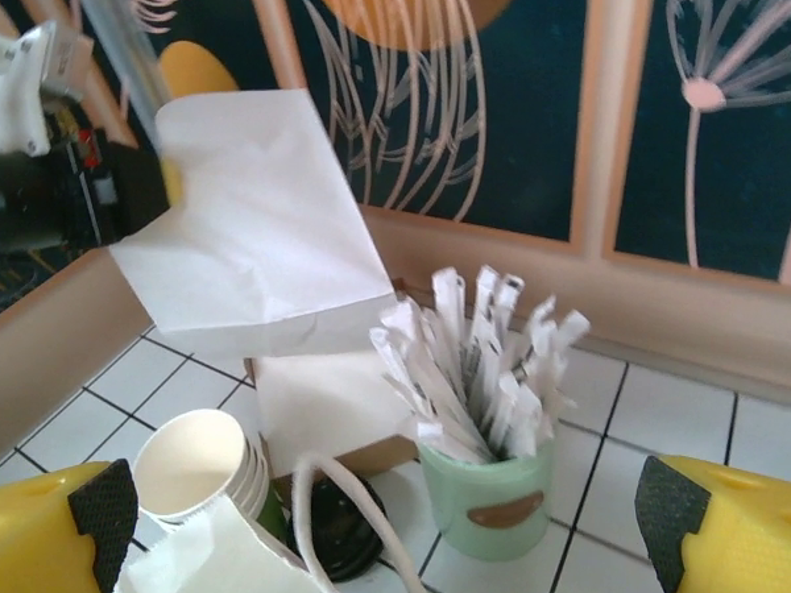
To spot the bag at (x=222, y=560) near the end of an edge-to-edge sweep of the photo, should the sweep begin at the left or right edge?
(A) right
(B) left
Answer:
A
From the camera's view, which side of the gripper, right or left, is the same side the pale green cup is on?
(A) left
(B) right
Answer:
B
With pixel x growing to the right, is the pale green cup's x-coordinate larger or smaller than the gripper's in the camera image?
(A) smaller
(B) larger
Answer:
B
